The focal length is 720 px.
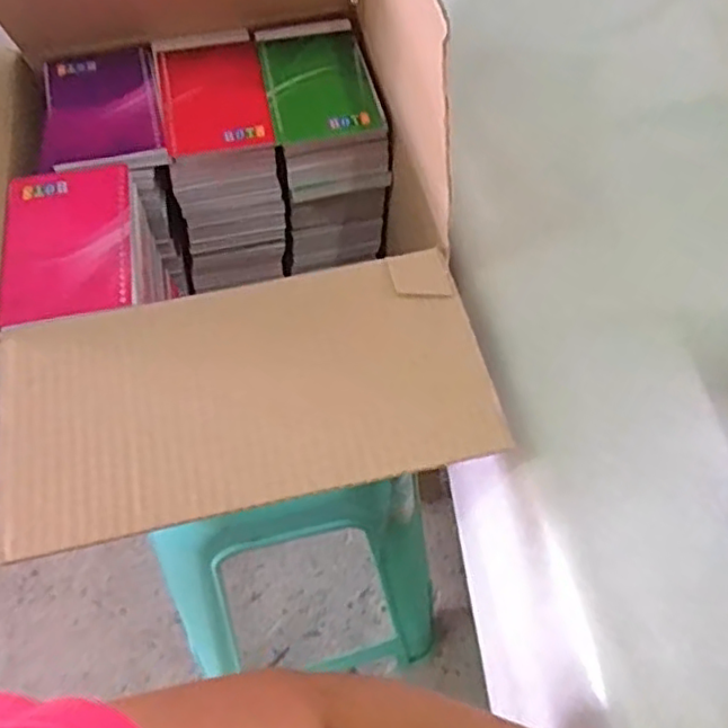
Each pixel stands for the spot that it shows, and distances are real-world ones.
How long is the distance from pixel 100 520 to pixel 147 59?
38.2 cm

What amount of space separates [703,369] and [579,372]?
0.249ft

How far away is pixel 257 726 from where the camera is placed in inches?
10.59

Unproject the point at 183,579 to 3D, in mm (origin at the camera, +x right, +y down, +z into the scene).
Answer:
(-184, 219, 727)

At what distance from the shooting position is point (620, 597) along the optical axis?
360 mm

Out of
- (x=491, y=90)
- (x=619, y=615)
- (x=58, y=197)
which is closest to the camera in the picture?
(x=619, y=615)

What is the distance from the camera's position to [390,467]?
37.4cm

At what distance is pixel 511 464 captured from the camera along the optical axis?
1.366ft

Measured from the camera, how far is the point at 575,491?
1.278ft

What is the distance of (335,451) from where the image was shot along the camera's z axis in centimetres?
37.9

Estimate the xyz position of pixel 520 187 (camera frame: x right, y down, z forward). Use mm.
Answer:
(114, -128, 522)

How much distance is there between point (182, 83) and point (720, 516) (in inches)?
18.56

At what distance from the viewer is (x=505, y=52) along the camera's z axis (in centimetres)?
58.7

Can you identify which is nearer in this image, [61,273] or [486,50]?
[61,273]

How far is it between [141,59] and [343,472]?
0.392m

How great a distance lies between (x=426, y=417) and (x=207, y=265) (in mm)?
307

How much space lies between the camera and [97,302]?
438 millimetres

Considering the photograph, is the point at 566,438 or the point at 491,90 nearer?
the point at 566,438

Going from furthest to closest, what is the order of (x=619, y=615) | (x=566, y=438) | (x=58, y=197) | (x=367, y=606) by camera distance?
1. (x=367, y=606)
2. (x=58, y=197)
3. (x=566, y=438)
4. (x=619, y=615)

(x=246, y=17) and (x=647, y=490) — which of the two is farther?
(x=246, y=17)

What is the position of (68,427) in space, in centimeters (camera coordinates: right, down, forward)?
(-15.9, 3.4, 38.6)

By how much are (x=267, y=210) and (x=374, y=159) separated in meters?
0.097

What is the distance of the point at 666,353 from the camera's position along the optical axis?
17.58 inches
